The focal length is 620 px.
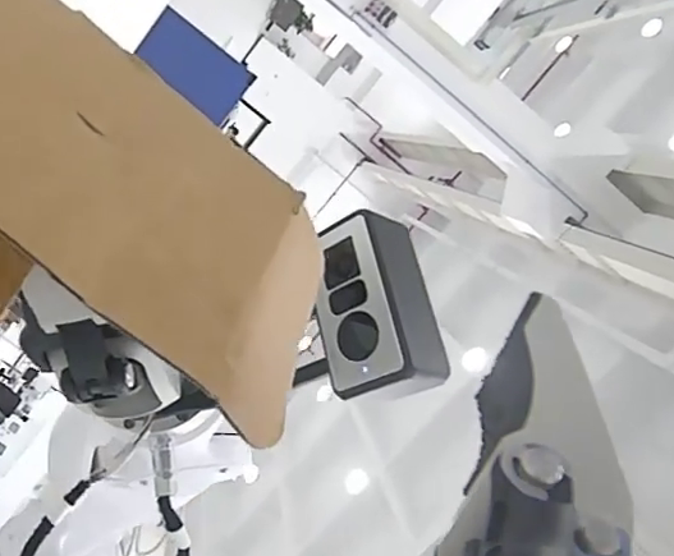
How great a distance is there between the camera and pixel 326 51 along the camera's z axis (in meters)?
6.462

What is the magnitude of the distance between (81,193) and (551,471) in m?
0.097

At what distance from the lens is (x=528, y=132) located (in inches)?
256.07

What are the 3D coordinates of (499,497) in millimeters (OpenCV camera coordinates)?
(21, 28, 84)

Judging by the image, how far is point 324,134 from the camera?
6865 millimetres

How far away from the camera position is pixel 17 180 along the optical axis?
4.38 inches

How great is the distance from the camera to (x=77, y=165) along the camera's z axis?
12.3 cm

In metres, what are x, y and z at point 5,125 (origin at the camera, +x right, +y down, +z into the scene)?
(-0.068, -0.032, 0.116)

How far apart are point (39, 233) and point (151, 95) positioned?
5.9 cm

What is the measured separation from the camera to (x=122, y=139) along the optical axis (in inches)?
5.35

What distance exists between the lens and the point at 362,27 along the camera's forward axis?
19.413 feet

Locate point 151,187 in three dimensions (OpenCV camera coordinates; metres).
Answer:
(-0.042, -0.021, 0.135)

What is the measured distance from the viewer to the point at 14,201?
109 mm

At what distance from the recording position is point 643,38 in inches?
249.94
